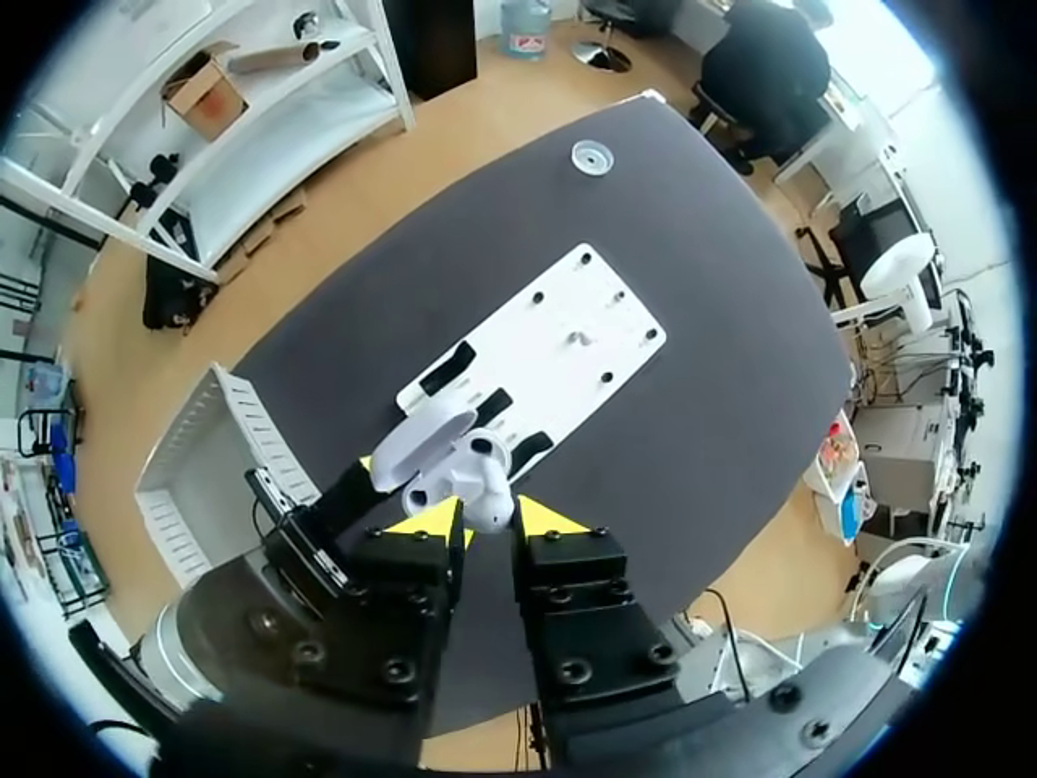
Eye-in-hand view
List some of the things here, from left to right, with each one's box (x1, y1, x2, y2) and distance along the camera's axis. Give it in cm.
1. white shelf: [186, 73, 399, 267]; 104.0 cm
2. cardboard box: [269, 185, 308, 222]; 114.1 cm

